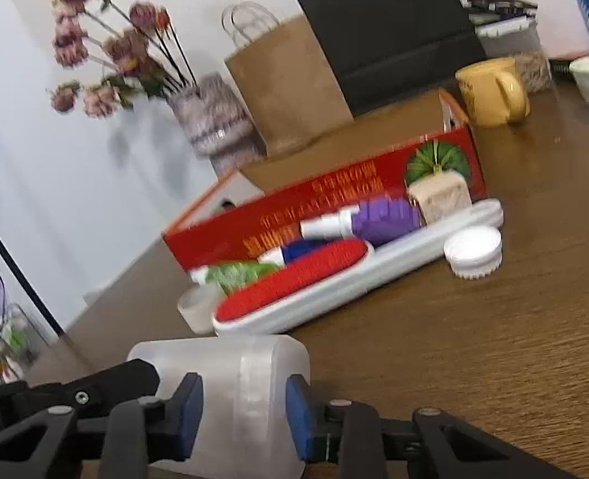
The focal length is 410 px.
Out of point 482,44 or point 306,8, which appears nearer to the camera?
point 482,44

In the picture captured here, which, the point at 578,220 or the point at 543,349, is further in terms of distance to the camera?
the point at 578,220

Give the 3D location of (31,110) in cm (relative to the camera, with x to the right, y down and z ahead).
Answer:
(-79.2, -42.8, 103.6)

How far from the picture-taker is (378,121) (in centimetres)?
54.5

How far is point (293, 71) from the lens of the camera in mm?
727

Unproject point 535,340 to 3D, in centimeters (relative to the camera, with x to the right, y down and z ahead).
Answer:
(12.7, 4.7, 18.2)

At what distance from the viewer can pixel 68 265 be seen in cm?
135.3

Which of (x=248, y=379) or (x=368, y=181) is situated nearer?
(x=248, y=379)

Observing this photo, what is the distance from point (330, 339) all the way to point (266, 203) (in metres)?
0.169

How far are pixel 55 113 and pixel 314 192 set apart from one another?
1.014 meters

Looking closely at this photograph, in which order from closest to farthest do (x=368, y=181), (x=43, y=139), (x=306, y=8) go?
(x=368, y=181)
(x=306, y=8)
(x=43, y=139)

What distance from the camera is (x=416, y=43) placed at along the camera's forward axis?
0.592m

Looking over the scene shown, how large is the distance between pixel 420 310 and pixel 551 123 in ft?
1.185

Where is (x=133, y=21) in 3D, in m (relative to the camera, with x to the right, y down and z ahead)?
(-0.273, -0.400, 0.621)

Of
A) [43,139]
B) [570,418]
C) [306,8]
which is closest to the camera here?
[570,418]

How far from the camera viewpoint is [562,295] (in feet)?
0.648

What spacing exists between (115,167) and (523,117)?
993mm

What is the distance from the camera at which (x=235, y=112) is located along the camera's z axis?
0.793 meters

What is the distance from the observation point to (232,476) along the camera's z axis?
137mm

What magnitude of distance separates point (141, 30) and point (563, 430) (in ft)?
2.566

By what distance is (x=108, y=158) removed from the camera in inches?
41.26

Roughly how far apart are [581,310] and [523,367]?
0.169 feet

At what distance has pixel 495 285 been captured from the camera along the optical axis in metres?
0.234
